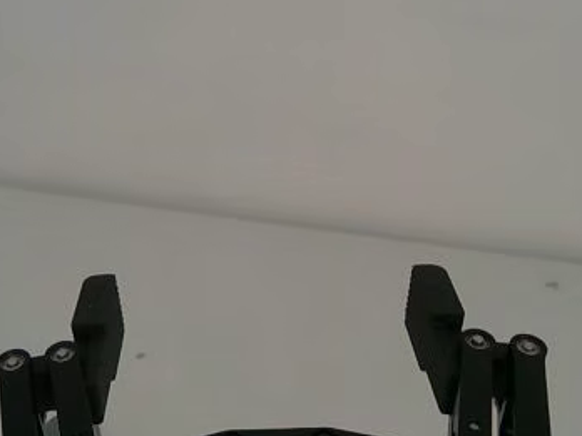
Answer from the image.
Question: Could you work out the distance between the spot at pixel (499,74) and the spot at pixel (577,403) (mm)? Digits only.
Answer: 190

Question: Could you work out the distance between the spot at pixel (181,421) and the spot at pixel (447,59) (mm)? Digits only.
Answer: 256

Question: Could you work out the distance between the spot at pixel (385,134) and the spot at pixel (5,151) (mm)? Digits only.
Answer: 280

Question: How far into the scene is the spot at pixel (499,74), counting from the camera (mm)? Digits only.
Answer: 401

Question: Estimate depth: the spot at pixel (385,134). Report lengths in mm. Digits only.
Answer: 429

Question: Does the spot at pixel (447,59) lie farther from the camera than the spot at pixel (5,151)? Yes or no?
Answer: No.

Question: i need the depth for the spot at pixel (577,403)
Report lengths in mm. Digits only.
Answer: 326

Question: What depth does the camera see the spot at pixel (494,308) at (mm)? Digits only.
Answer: 379

